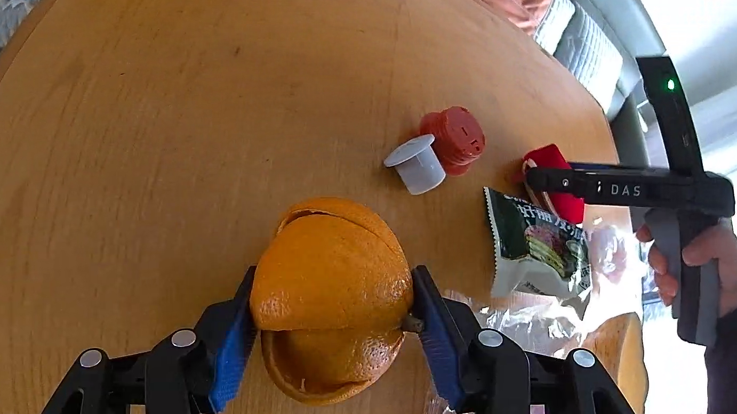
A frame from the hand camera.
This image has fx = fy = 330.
the orange peel shell at 332,294 how wide
In m, please. A rough figure will do.
0.05 m
Tell me the distance from the camera to the orange peel shell at 332,294. In m, please. A rough figure will do.
0.09 m
